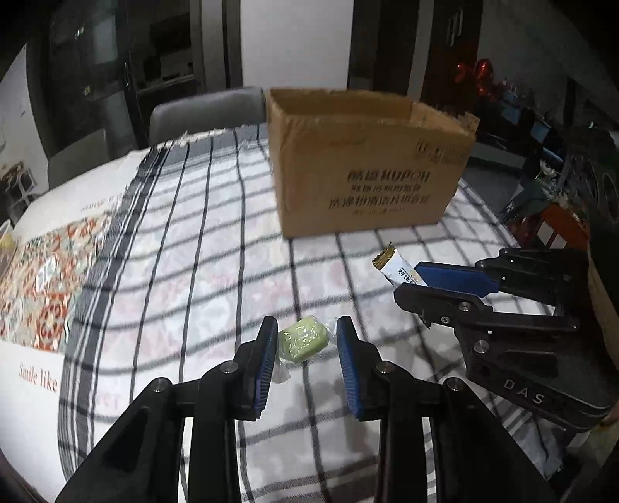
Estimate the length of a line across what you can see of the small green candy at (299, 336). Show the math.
Physical size ~ 2.0 cm
Endpoints: (292, 324), (312, 357)
Apparent size = sqrt((312 - 292)**2 + (357 - 324)**2) = 39 px
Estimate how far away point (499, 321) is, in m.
0.08
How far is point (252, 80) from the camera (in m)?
1.00
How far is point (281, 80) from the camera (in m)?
1.03
